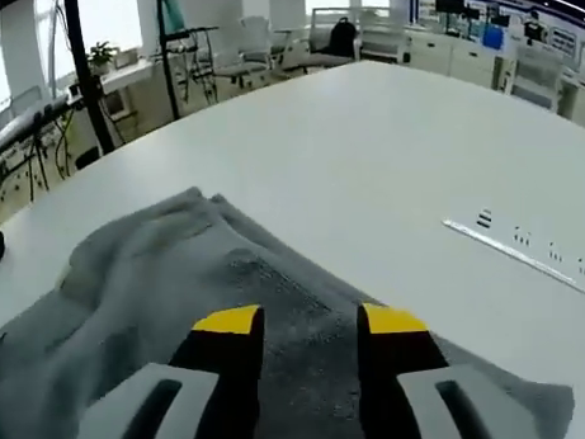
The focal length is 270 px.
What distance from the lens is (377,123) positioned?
356 mm

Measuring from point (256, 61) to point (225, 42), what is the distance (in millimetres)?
1847

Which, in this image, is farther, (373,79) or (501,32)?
(501,32)

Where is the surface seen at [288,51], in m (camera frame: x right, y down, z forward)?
(-0.059, -2.025, 2.790)

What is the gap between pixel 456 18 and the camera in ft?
11.064

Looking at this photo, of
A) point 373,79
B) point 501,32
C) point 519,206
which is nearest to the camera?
point 519,206

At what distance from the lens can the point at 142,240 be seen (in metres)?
0.197

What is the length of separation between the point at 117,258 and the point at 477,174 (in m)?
0.364

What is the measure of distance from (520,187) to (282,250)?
0.275 meters

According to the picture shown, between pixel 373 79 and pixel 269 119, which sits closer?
pixel 269 119

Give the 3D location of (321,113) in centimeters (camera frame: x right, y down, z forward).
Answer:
(4.5, -16.5, 39.3)

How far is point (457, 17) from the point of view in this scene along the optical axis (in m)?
3.336

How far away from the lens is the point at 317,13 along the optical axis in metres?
2.122

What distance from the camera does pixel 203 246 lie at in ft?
0.670

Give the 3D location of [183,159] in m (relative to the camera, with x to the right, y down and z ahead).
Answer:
(-0.143, -0.076, 0.323)

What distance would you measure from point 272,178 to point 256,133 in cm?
11.7

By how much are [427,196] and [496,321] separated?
0.137 meters

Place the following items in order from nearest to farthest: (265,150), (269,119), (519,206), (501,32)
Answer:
(519,206), (265,150), (269,119), (501,32)

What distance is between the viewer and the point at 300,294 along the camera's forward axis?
16.4cm

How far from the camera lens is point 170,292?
167mm

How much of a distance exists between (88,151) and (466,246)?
7.392ft

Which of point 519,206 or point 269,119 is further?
point 269,119

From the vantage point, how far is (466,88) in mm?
497
